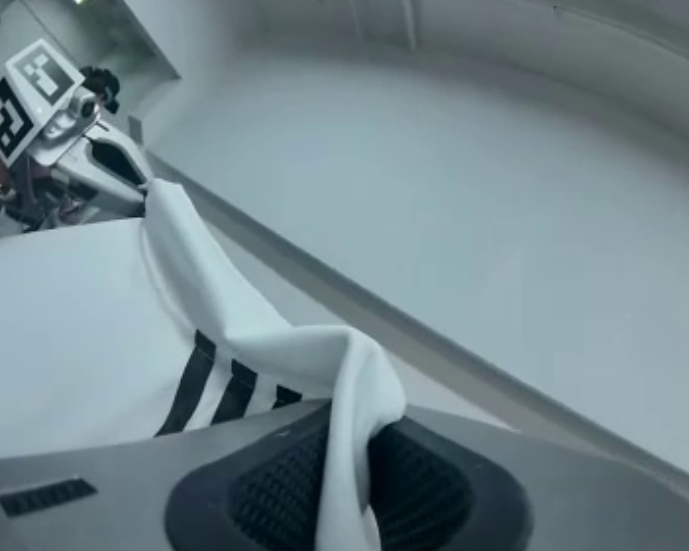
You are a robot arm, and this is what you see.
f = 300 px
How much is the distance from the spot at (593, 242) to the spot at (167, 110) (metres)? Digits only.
3.03
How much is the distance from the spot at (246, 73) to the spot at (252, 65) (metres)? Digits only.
0.11
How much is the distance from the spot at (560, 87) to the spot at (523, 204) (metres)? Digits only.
0.92
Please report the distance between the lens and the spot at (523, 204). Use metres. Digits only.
1.10
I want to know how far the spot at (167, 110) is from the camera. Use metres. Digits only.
2.12
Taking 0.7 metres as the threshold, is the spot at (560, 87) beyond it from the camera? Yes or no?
yes
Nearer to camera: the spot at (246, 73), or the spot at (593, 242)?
spot at (593, 242)
